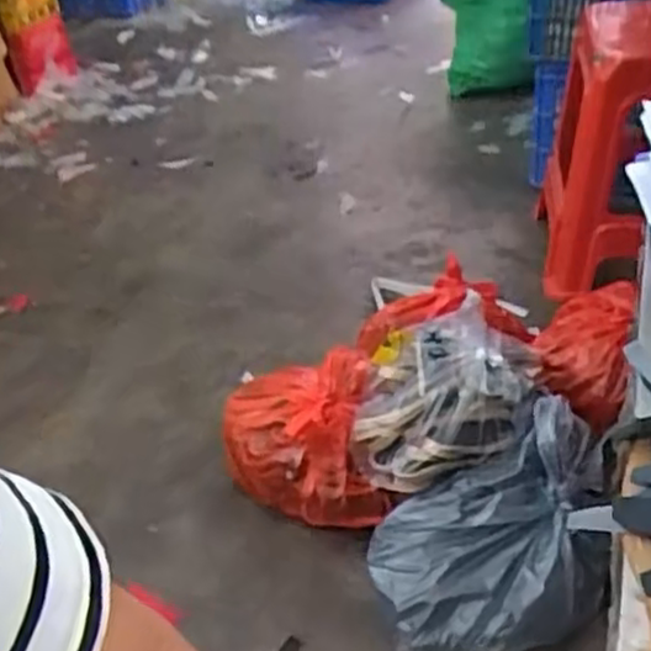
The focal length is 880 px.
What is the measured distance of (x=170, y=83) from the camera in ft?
9.339

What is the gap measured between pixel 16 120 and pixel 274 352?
4.295ft

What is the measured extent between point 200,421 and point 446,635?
66.2 centimetres

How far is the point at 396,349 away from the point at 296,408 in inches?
7.03

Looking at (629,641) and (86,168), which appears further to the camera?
(86,168)

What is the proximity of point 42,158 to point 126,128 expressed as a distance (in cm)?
23.8

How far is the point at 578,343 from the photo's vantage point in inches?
54.97

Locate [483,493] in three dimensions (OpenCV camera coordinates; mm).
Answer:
(213, 226, 1159)

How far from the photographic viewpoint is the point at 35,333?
1.875m

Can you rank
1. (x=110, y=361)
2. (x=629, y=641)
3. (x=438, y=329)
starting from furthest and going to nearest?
1. (x=110, y=361)
2. (x=438, y=329)
3. (x=629, y=641)

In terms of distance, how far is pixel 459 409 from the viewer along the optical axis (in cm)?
124.2

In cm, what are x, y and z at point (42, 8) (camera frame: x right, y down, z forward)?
(-82.3, -92.4, 265.1)

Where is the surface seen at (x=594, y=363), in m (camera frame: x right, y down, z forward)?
(0.429, 0.060, 1.377)

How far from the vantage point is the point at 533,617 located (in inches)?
44.24

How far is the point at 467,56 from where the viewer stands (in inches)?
100.07

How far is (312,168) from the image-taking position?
2.369m

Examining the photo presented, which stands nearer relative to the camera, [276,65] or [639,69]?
[639,69]

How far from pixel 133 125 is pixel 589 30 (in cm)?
129.5

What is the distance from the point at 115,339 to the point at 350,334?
0.549 metres

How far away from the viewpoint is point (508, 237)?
202.1cm

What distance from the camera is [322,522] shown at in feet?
4.378

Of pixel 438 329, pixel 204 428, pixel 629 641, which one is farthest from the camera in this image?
pixel 204 428

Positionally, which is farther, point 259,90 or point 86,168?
point 259,90
